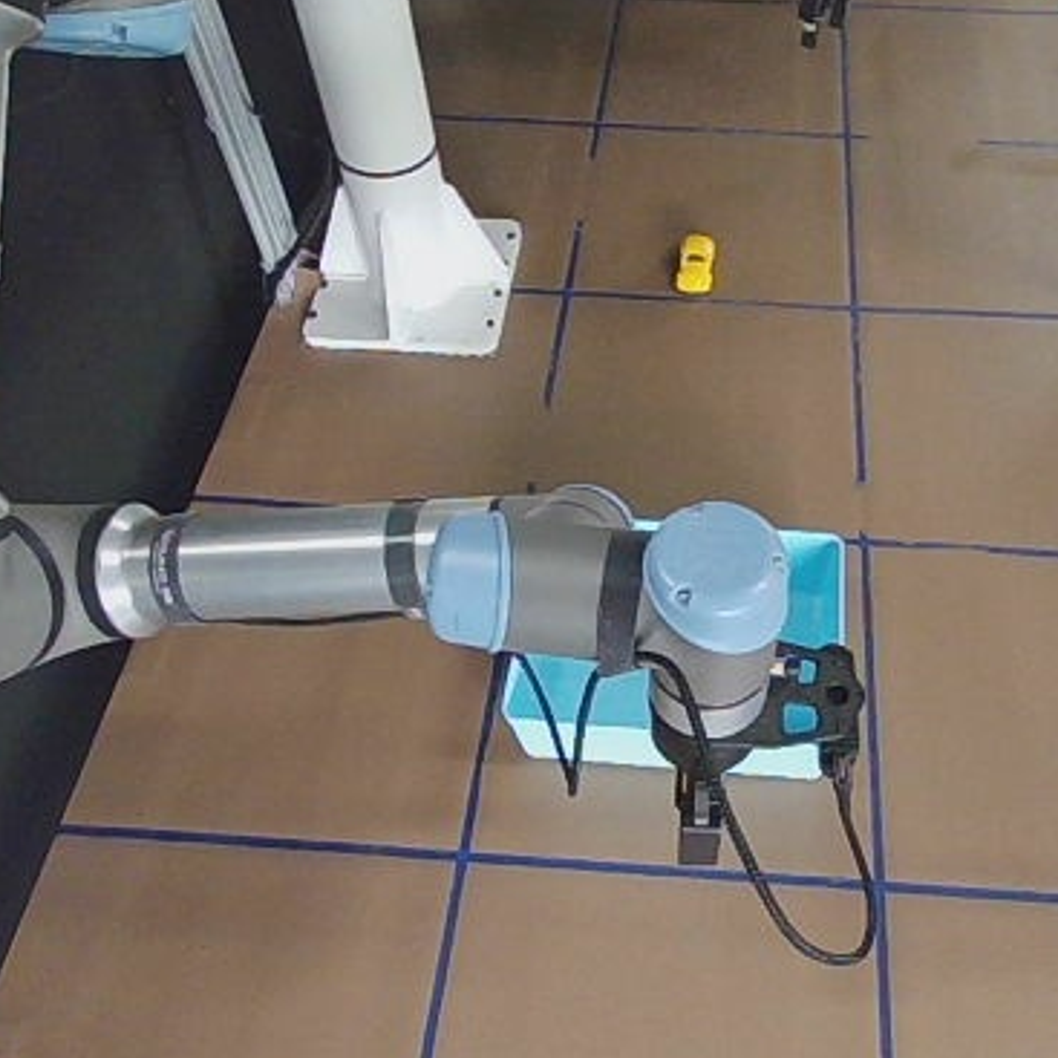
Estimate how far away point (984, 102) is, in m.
1.765
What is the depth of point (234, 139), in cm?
129.3
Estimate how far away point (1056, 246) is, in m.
1.549
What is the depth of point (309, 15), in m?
1.134
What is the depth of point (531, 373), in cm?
138.9
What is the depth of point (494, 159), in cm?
164.9
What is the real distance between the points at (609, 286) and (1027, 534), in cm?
66.2
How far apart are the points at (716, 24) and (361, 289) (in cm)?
88.3
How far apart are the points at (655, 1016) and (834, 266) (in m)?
1.033
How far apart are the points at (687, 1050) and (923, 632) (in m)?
0.498
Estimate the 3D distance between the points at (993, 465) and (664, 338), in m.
0.461
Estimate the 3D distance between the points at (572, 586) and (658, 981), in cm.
54.0
